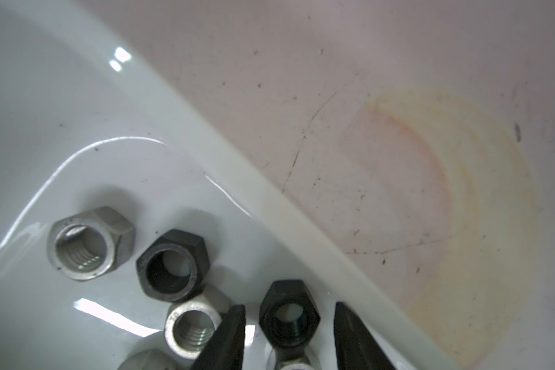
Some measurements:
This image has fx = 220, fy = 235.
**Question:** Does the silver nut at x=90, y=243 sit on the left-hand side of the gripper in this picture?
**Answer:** Yes

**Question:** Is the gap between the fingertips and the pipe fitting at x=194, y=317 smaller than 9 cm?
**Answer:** Yes

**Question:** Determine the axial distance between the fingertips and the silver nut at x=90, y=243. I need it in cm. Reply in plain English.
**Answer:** Along where the gripper points, the separation between its tips and the silver nut at x=90, y=243 is 0.8 cm.

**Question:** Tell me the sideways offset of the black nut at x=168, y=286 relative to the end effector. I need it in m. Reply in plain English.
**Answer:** With respect to the gripper tips, the lateral displacement of the black nut at x=168, y=286 is 0.050 m left.

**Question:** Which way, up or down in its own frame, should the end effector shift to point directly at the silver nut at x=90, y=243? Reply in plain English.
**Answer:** In the gripper frame, pointing straight at the silver nut at x=90, y=243 requires the gripper to move up.

